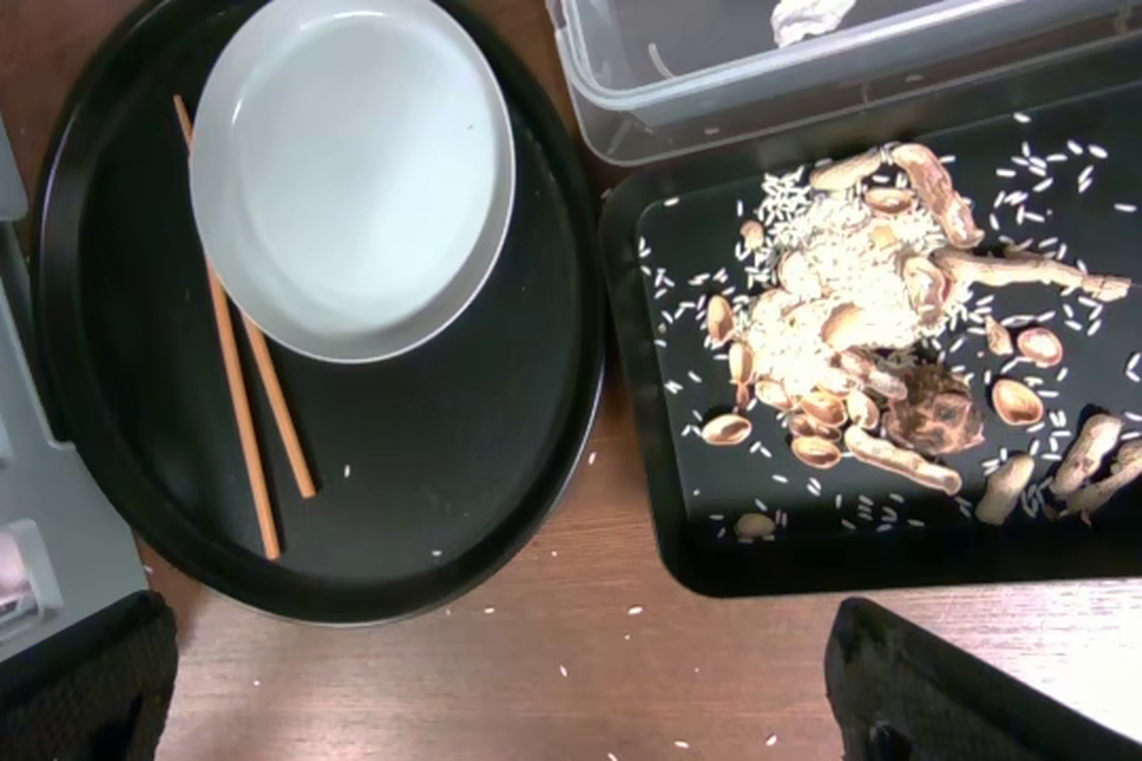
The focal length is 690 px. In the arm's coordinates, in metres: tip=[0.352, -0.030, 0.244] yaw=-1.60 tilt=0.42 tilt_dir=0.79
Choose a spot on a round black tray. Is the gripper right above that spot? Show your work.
Round black tray: pixel (453, 423)
Spot straight below the gripper: (663, 382)
Offset right in the picture ≈ -0.108 m
Offset up in the picture ≈ -0.028 m
Picture right, in the arm's axes = (cos(yaw), sin(yaw)) = (cos(-1.60), sin(-1.60)) = (-0.029, -1.000)
Picture up, in the arm's axes = (-sin(yaw), cos(yaw)) = (1.000, -0.029)
Move = offset right × picture right + offset up × picture up = -0.108 × (-0.029, -1.000) + (-0.028) × (1.000, -0.029) = (-0.025, 0.109) m
Target = tip + move = (0.352, -0.030) + (-0.025, 0.109) = (0.327, 0.079) m
Distance to move = √((-0.025)² + 0.109²) = 0.112 m
Lined up (within 0.02 m)? 0.112 ≥ 0.02, so no
